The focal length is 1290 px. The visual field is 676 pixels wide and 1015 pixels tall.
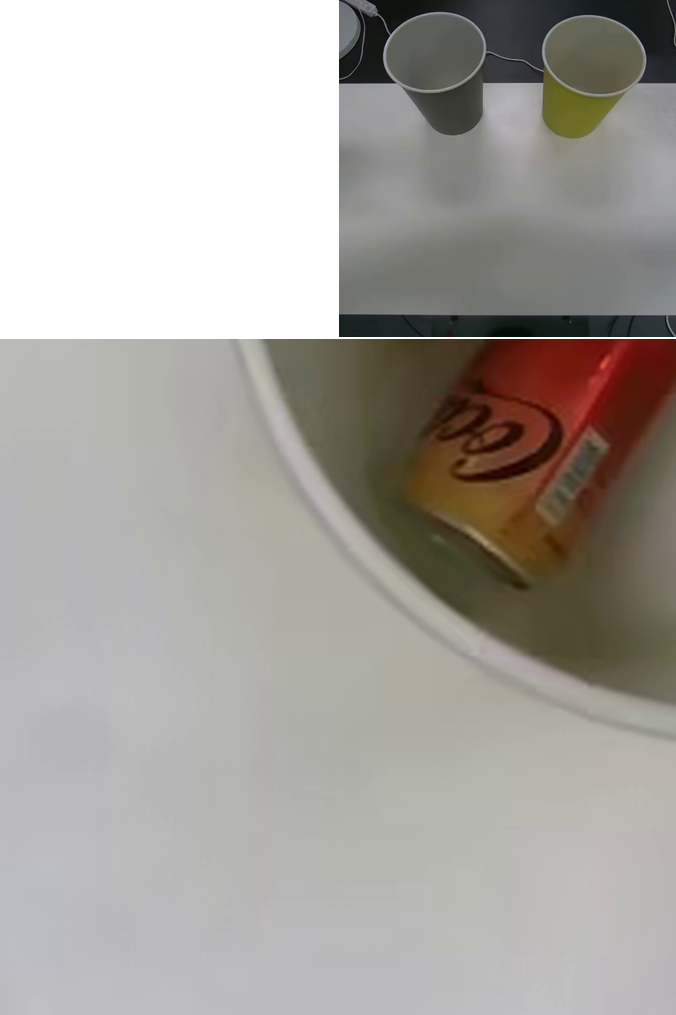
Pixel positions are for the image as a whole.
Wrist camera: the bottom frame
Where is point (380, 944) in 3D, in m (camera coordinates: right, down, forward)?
(0.016, 0.093, 0.478)

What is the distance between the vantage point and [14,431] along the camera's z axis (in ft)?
1.594

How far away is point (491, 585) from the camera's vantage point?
0.459 metres

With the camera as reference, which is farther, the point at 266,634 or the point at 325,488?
the point at 266,634

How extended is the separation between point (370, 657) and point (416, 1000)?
122mm

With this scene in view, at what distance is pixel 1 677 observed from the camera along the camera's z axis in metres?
0.482

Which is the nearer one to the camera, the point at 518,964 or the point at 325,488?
the point at 325,488

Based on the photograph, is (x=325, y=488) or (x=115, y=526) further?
(x=115, y=526)

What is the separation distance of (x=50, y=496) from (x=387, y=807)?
0.170m

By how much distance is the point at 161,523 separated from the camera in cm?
48.4

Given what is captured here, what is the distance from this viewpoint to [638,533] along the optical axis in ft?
1.535

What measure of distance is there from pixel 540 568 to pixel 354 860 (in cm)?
12.9

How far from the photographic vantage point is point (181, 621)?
0.483m

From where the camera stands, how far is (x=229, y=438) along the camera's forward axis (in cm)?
48.5

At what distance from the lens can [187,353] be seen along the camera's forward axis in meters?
0.487

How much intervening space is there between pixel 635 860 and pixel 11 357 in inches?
11.81

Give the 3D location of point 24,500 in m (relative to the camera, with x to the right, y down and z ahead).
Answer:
(-0.117, -0.067, 0.485)

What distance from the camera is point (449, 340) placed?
0.472m

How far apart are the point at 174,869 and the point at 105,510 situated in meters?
0.133

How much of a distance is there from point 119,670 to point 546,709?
0.517 ft

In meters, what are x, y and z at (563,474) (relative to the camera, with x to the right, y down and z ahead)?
(0.074, -0.066, 0.415)
